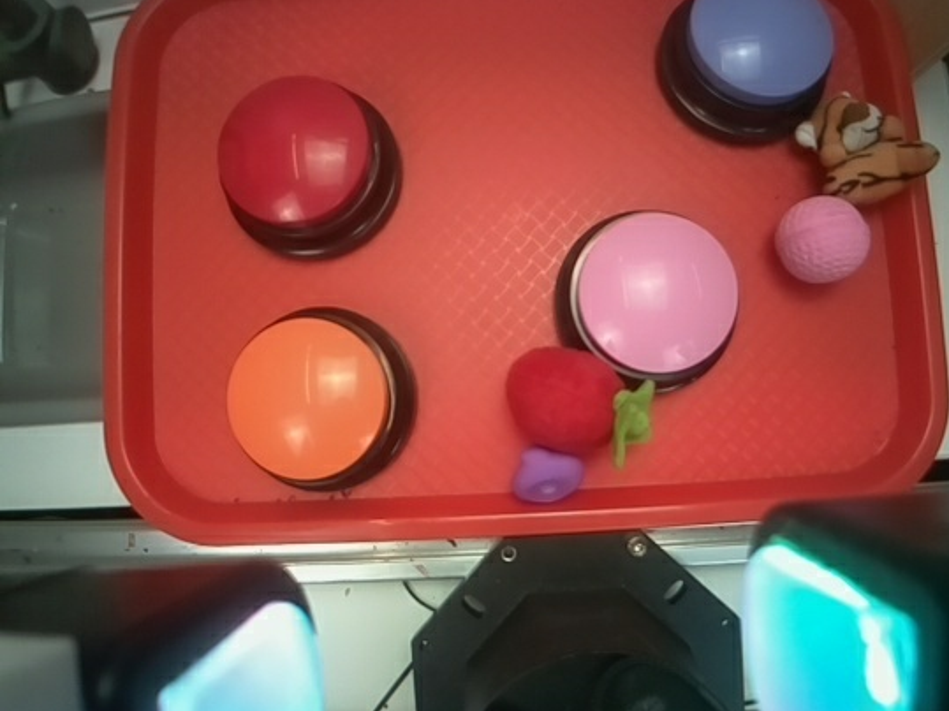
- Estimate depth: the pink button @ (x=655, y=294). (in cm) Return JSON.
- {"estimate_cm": 25.2}
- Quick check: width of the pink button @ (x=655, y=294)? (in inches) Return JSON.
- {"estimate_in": 3.0}
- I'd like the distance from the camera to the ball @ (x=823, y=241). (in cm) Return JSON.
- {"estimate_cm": 26.3}
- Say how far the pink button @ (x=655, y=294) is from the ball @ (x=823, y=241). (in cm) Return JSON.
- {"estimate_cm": 8.5}
